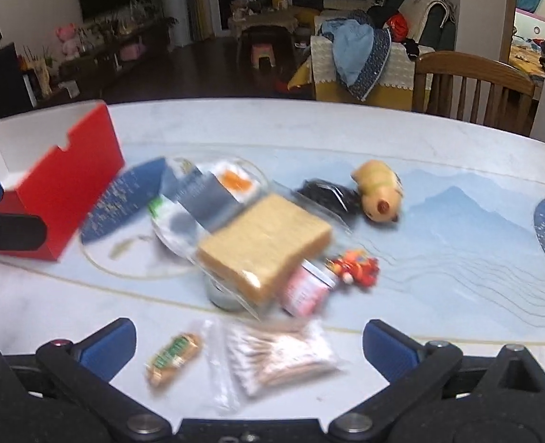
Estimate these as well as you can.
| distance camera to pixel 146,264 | 34 cm. |
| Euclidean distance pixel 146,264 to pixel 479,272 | 34 cm. |
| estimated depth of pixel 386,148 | 49 cm. |
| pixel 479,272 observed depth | 31 cm. |
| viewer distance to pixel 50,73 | 227 cm. |
